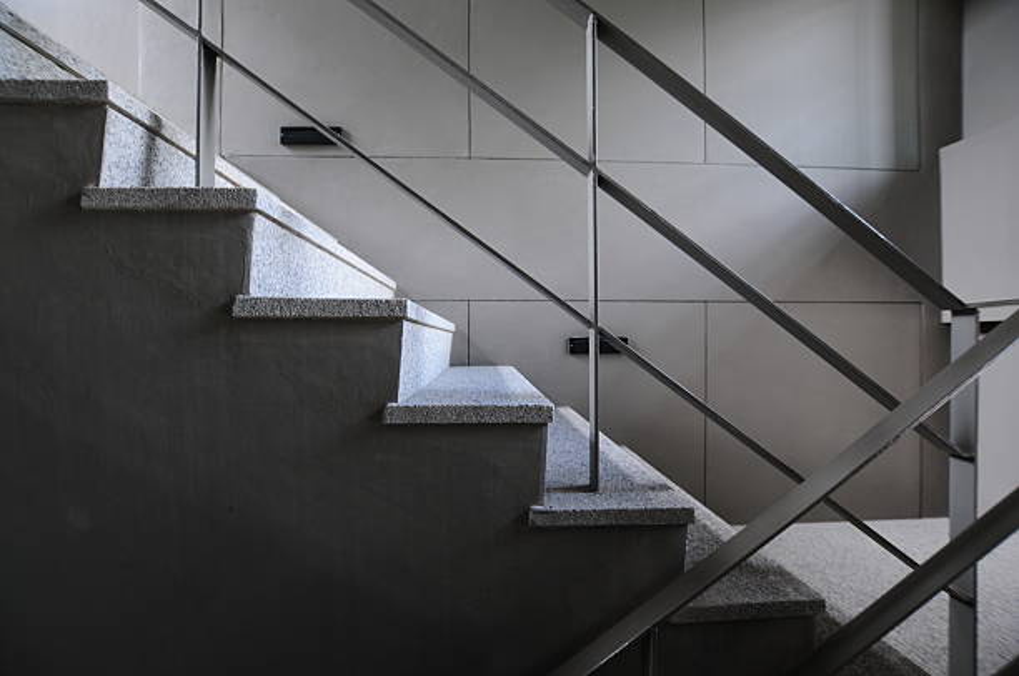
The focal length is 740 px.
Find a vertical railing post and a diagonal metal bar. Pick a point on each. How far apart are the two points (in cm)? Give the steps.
Vertical railing post: at (593, 257), depth ~ 131.3 cm
Diagonal metal bar: at (766, 305), depth ~ 126.1 cm
Difference across the image ~ 30.1 cm
Depth difference = 131.3 - 126.1 = 5.2 cm
Straight-line distance = sqrt(difference across the image**2 + depth difference**2) = sqrt(30.1**2 + 5.2**2) = 30.5 cm
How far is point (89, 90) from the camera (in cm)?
111.0
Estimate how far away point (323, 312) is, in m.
1.160
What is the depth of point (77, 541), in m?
1.167
